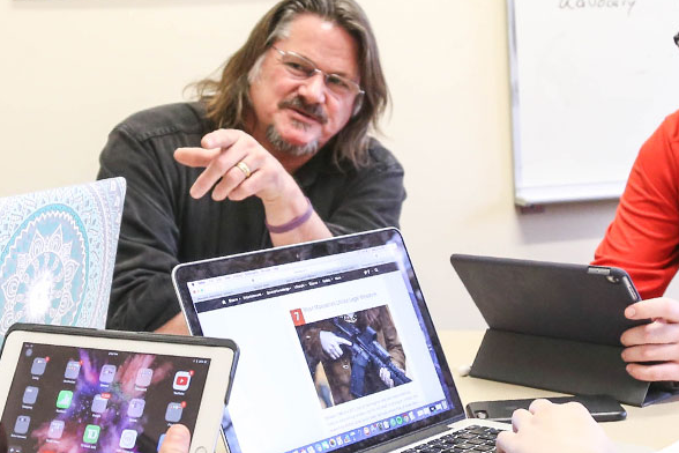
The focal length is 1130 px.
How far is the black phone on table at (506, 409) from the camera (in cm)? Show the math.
Edge pixels: (466, 408), (624, 408)
Physical size: about 19.8 cm
Apparent size = 624 - 466 = 158 px
Depth = focal length * physical size / apparent size = 1130 * 19.8 / 158 = 141.6 cm
